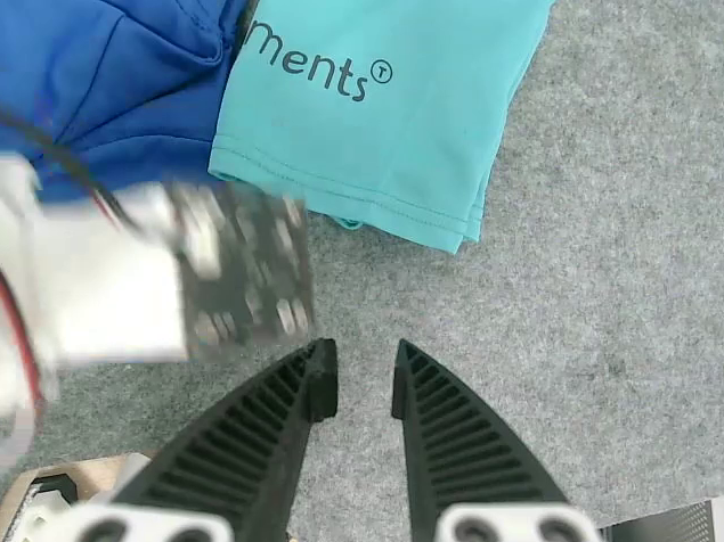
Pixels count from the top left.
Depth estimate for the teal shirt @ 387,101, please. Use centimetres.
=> Around 25.5 cm.
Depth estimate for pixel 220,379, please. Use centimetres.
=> Around 25.8 cm.
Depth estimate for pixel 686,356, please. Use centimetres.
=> Around 33.5 cm.
